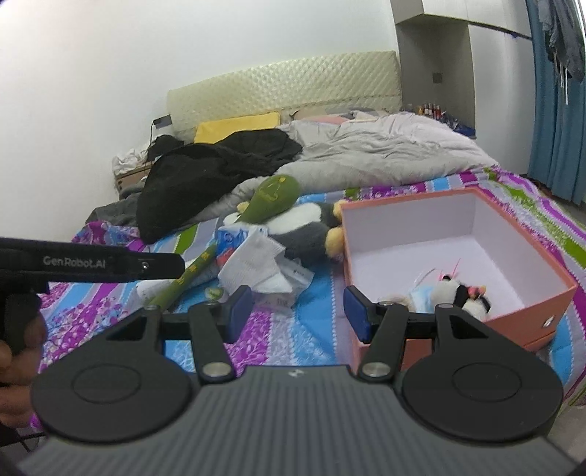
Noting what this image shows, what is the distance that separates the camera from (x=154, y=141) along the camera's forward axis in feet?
6.081

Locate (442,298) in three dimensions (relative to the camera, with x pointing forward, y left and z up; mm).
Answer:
(357, -217, -108)

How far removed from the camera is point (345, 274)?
493mm

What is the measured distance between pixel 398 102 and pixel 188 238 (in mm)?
1866

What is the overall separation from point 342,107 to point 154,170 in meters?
1.482

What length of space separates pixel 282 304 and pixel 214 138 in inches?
62.75

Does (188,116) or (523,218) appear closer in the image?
(523,218)

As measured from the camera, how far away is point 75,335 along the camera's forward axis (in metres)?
0.426

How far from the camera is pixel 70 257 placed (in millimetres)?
96

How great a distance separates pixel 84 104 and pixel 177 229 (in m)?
1.513

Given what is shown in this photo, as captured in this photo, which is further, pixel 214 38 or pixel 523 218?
pixel 214 38

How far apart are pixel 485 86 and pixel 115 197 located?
2.839 meters

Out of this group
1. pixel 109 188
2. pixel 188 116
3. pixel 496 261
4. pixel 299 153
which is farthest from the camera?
pixel 188 116

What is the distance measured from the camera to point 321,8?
157.4cm

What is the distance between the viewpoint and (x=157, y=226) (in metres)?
0.749

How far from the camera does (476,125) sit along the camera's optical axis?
1.551 metres

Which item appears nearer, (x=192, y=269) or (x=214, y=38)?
(x=192, y=269)

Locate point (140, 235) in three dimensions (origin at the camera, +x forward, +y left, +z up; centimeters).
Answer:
(78.8, 51.7, -3.1)

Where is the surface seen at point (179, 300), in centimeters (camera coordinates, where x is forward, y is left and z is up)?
(52.0, 24.8, -15.5)

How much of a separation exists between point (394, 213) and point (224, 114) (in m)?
1.760

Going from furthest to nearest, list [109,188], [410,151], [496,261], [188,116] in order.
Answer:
[188,116]
[109,188]
[410,151]
[496,261]

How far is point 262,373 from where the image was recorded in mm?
55

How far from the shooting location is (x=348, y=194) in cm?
78.0
